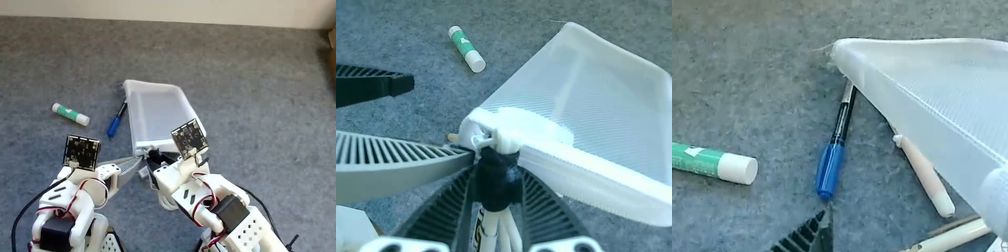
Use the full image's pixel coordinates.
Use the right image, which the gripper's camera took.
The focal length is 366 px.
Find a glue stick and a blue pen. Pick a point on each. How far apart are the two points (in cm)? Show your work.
Glue stick: at (703, 161), depth ≈ 27.3 cm
Blue pen: at (831, 161), depth ≈ 26.7 cm
Difference in the image plane ≈ 9.5 cm
Depth difference = 27.3 - 26.7 = 0.6 cm
Total distance = √(difference in the image plane² + depth difference²) = √(9.5² + 0.6²) = 9.5 cm
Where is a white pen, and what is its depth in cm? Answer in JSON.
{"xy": [924, 176], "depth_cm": 25.5}
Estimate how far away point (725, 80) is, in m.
0.342
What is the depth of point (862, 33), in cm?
36.6
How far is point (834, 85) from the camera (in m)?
0.325
